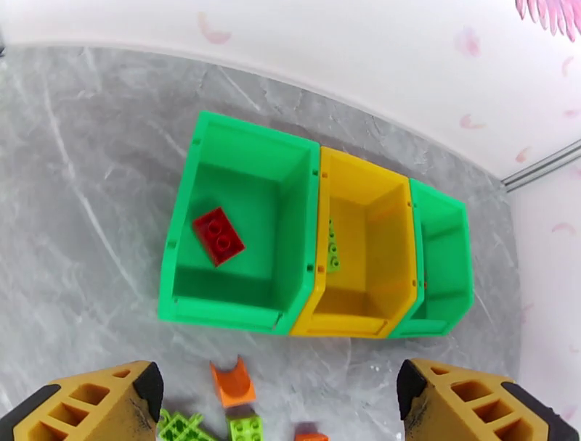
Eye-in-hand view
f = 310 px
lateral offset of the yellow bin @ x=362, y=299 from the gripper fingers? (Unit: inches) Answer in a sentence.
The off-center distance of the yellow bin from the gripper centerline is 3.7 inches right.
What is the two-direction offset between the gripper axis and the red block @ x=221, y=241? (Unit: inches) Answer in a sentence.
To center the red block @ x=221, y=241 on the tool axis, the gripper moves 2.3 inches left and 2.2 inches down.
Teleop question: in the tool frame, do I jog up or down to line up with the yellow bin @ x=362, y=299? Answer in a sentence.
For pointing at the yellow bin @ x=362, y=299, the required vertical shift in gripper coordinates is down.
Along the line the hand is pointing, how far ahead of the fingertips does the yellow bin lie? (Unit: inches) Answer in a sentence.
The axial distance from the jaws to the yellow bin is 8.4 inches.
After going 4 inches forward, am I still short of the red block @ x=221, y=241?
yes
